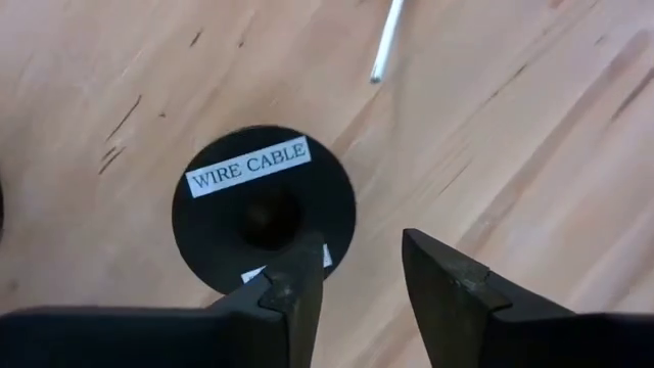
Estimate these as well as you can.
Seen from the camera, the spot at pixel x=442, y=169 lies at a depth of 171mm.
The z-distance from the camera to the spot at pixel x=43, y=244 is 142mm.
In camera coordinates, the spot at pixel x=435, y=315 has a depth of 79mm.
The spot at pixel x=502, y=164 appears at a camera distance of 177mm.
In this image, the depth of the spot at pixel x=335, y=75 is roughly 151mm.
